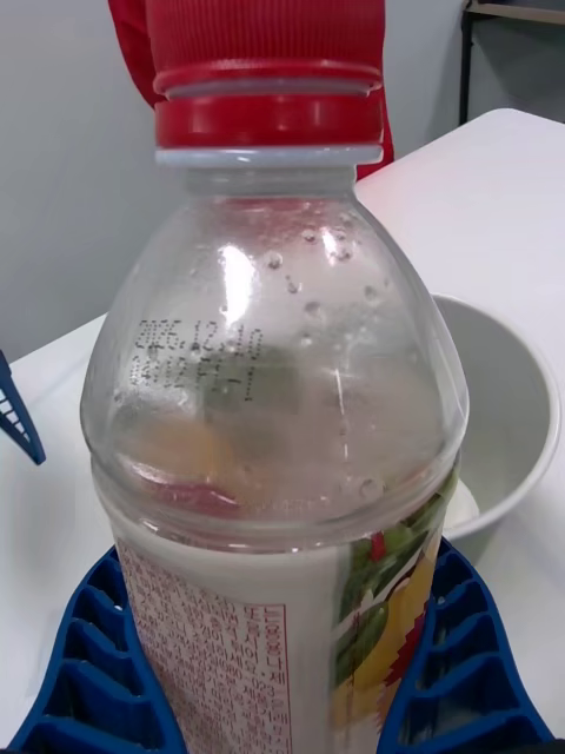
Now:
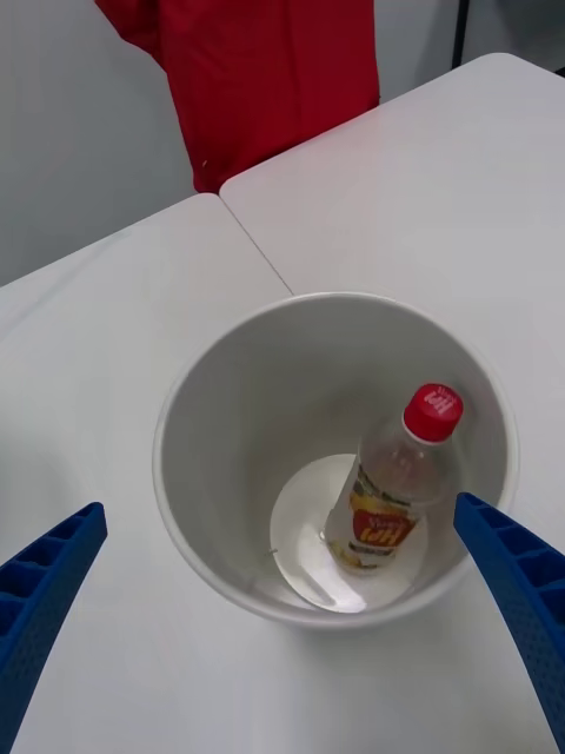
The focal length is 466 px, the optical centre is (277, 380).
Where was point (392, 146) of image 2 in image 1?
[414, 191]
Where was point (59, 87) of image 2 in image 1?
[112, 166]
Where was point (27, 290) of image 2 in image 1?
[92, 332]
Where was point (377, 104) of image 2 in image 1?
[396, 158]
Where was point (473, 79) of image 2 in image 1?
[482, 131]
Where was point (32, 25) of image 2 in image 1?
[93, 119]
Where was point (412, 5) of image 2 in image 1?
[419, 78]
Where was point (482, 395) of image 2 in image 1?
[519, 360]
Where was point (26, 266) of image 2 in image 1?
[77, 324]
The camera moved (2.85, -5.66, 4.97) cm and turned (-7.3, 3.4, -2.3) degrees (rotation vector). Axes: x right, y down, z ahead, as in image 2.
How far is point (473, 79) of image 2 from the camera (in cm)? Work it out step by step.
In image 1: (482, 131)
Lens distortion: too large to triangulate
Estimated depth ≈ 81.2 cm
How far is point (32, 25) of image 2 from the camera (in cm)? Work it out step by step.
In image 1: (93, 119)
Lens distortion: too large to triangulate
Estimated depth ≈ 103.1 cm
